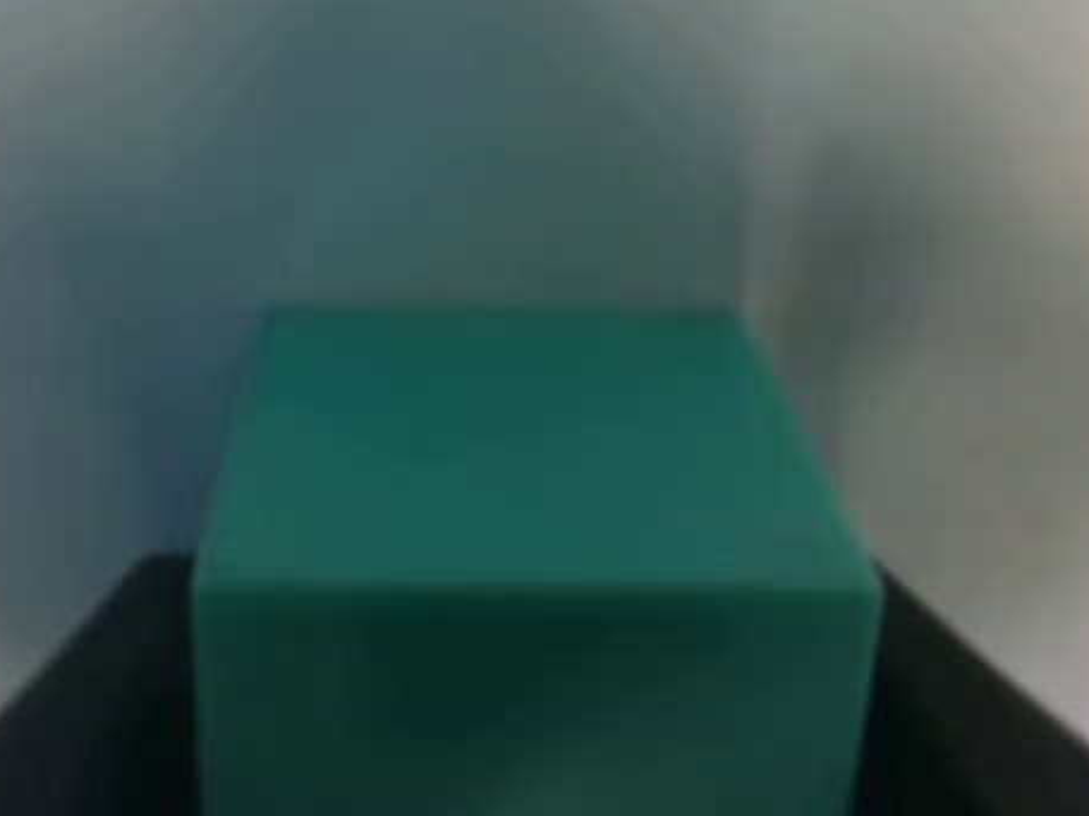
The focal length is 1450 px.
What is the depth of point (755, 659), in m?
0.093
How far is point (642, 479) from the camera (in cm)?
10.2
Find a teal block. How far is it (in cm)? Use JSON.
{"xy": [532, 565], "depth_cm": 9.2}
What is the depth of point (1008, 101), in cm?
12.0
